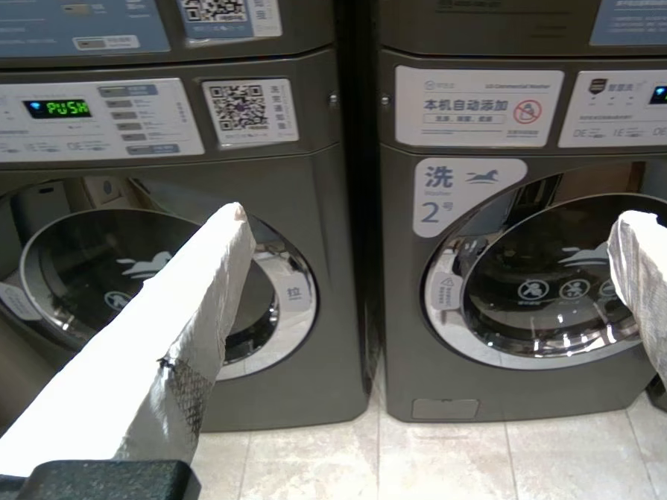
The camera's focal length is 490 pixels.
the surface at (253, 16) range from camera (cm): 51.6
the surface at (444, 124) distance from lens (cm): 58.9
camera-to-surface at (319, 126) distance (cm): 62.0
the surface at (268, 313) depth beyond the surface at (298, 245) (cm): 13.1
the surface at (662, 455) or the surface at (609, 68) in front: surface at (609, 68)
